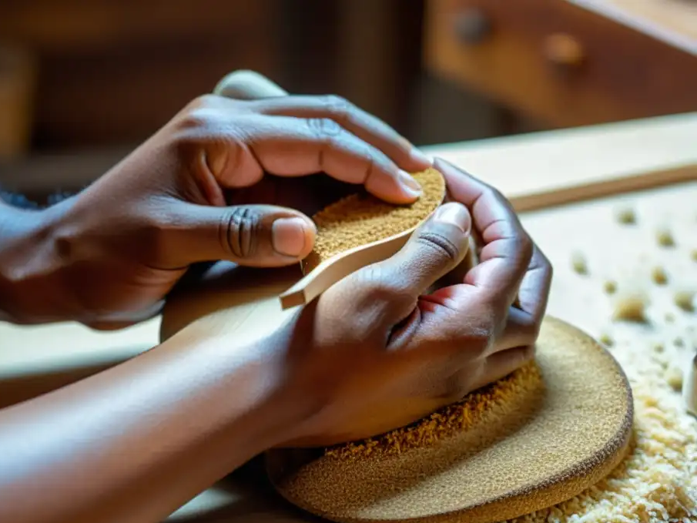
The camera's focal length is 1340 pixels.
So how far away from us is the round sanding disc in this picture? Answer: 661 mm
